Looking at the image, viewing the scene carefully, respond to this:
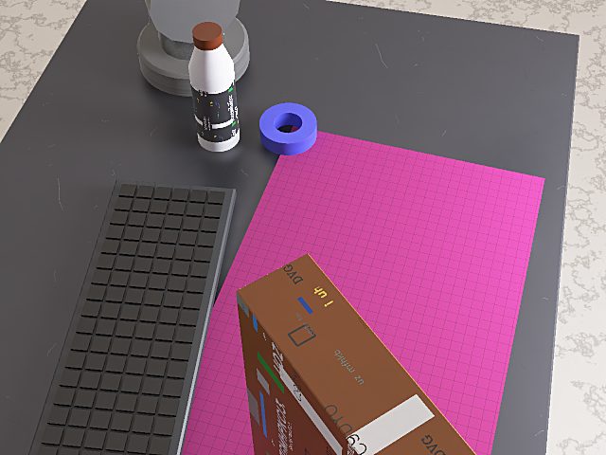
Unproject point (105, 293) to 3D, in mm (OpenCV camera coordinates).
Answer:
(-192, 64, 924)

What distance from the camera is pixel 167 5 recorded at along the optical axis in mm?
1020

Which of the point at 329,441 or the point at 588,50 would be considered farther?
the point at 588,50

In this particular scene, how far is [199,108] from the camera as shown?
102.0 cm

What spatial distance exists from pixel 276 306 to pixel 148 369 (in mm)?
313

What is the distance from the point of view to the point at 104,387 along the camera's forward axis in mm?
855

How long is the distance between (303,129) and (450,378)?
0.34m

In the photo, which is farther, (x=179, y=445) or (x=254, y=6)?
(x=254, y=6)

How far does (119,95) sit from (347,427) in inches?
27.14

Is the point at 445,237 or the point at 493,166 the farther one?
the point at 493,166

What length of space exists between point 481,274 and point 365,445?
1.478ft

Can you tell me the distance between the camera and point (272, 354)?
590 mm

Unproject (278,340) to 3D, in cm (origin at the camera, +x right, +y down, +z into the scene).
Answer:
(-1.5, 6.8, 57.4)

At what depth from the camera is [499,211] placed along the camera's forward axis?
1.00m

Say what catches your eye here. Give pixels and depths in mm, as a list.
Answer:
- bottle (213, 89): 992 mm

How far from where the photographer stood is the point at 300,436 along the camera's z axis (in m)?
0.62

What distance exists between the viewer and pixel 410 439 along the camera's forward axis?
0.53 meters

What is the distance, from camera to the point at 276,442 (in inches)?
27.11
